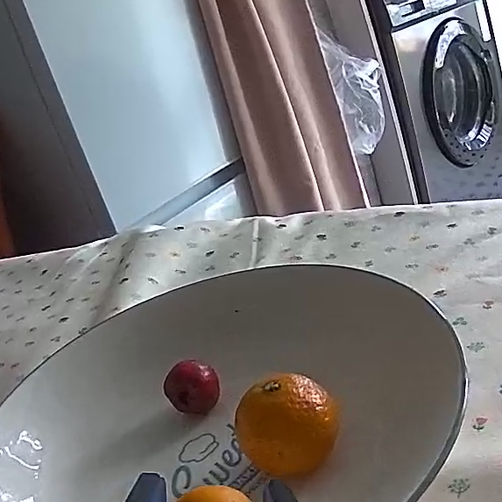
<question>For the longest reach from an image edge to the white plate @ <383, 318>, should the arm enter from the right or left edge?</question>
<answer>left</answer>
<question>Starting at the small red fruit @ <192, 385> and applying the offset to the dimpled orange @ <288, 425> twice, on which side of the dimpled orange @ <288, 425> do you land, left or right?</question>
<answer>right</answer>
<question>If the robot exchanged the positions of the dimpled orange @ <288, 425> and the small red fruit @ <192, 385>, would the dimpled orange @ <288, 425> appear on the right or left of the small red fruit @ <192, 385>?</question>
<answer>left</answer>
